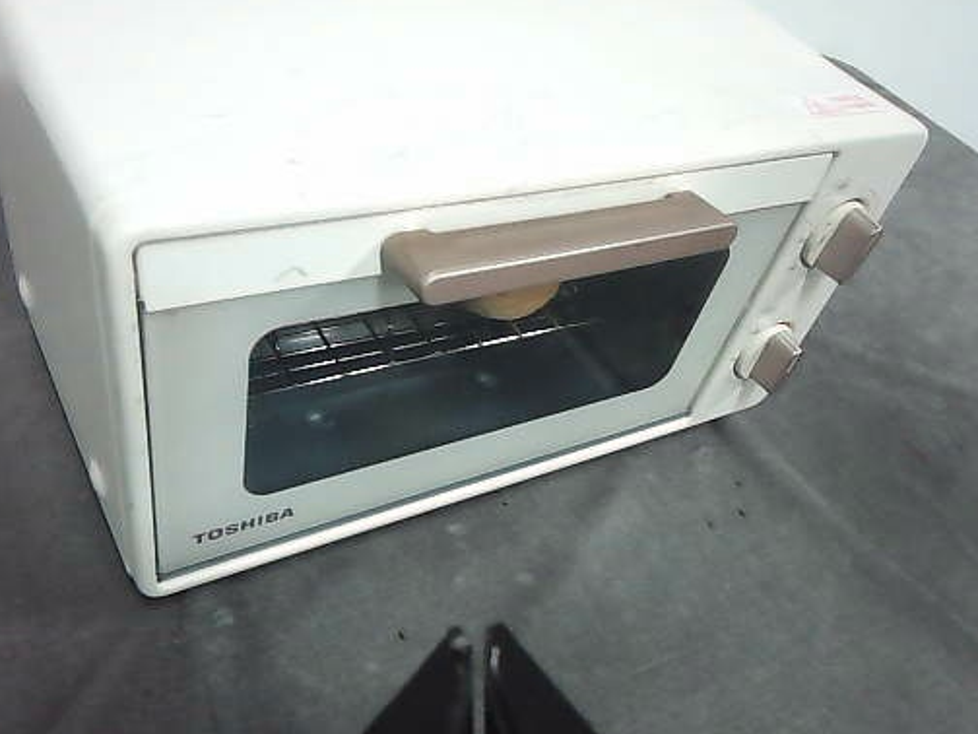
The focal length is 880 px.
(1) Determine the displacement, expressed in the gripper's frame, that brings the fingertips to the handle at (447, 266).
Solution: 1.0 cm to the left, 2.9 cm up, 14.9 cm forward
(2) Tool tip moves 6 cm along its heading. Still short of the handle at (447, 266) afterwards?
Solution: yes
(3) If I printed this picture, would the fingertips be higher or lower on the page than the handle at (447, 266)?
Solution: lower
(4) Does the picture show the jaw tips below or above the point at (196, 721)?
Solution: above
